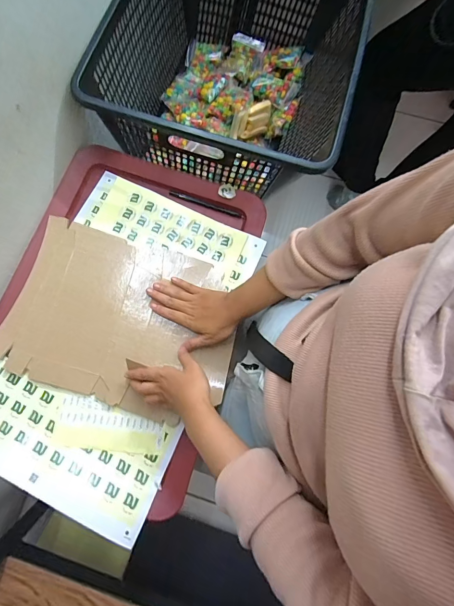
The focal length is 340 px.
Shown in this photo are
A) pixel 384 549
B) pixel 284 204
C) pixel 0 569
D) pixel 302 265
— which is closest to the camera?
pixel 384 549

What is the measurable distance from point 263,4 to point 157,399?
88.0 cm

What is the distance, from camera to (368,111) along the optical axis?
1.019 m

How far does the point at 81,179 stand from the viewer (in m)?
0.565

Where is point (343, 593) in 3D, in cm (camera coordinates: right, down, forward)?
(8.0, 20.4, 30.1)

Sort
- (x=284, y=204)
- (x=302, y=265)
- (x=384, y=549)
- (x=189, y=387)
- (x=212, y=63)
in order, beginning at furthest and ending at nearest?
(x=284, y=204) > (x=212, y=63) > (x=189, y=387) > (x=302, y=265) > (x=384, y=549)

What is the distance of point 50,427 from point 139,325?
0.650 ft

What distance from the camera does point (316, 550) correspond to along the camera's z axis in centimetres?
32.4

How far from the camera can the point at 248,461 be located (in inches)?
15.19

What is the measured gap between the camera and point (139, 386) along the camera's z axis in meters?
0.508

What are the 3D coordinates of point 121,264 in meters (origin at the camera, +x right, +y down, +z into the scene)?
(-0.182, -0.071, 0.561)

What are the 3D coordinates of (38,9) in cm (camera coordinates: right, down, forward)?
(-24.3, -37.9, 35.6)

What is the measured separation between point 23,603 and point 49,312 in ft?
1.660

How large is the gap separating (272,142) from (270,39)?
27.7 centimetres

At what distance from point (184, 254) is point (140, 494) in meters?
0.358

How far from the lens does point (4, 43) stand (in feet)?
1.066

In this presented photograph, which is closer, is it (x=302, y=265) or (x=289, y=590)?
(x=289, y=590)

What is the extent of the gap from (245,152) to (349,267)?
0.227 meters

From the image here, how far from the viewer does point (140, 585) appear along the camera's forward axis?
71.9 cm

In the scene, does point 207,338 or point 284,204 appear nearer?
point 207,338

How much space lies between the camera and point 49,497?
50.1cm

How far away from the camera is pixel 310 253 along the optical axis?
39.6cm
